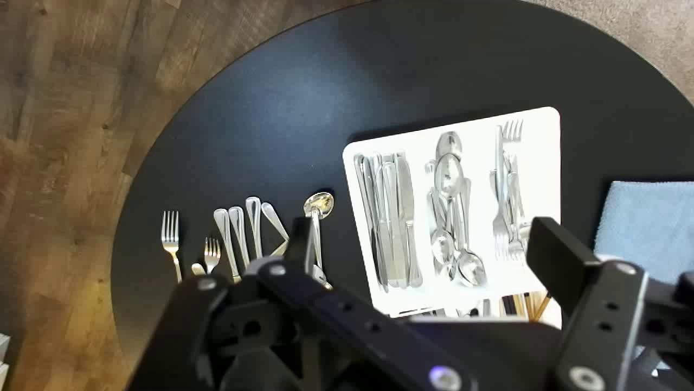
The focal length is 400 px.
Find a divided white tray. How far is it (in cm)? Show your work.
Position in the image: (537, 162)
Endpoints: (359, 241), (560, 204)
Size in the image = √((560 − 359)² + (241 − 204)²) = 204 px
Actual size ≈ 30.8 cm
Distance = focal length × actual size ÷ size in the image = 400 × 30.8 ÷ 204 = 60.4 cm
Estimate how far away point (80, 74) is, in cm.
131.9
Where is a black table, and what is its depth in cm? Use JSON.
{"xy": [261, 136], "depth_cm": 57.9}
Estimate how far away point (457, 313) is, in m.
0.656
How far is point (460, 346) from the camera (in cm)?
8.8
